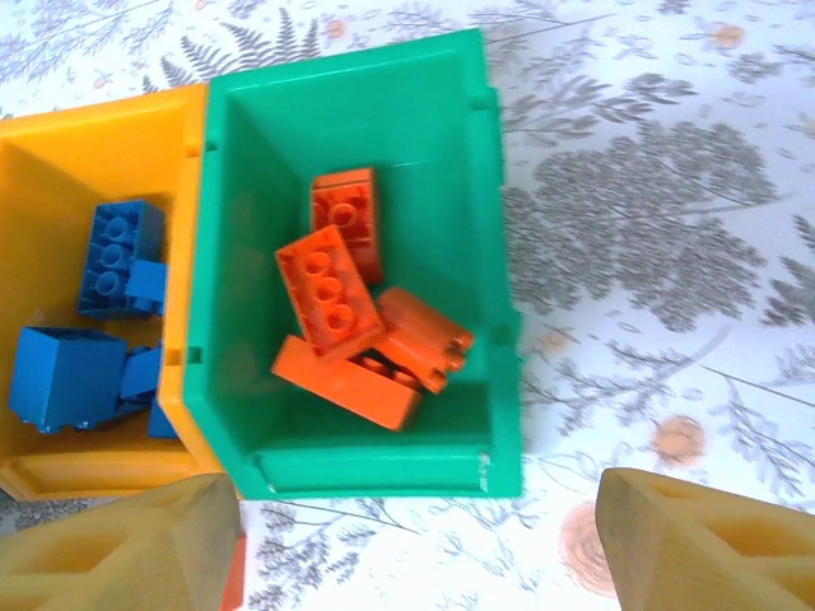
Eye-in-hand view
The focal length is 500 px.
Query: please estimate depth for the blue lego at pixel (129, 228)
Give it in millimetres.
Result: Approximately 276 millimetres
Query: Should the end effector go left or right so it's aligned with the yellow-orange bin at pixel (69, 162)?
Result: Left
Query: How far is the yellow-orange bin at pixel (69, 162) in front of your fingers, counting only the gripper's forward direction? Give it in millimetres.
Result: Approximately 194 millimetres
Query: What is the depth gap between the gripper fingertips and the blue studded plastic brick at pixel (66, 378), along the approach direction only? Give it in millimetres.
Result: Approximately 114 millimetres
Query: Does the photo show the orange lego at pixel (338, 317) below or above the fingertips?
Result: Above
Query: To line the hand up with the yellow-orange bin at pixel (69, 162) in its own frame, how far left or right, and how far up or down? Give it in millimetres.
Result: Left: 177 millimetres / up: 31 millimetres
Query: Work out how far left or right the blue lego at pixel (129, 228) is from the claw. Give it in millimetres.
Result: Left: 157 millimetres
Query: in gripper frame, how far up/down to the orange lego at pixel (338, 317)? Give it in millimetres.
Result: Down: 25 millimetres
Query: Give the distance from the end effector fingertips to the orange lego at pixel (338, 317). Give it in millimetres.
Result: Approximately 131 millimetres
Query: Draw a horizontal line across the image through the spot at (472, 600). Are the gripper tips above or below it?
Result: Above
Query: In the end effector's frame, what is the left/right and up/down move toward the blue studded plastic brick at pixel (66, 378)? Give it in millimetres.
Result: Left: 152 millimetres / down: 49 millimetres
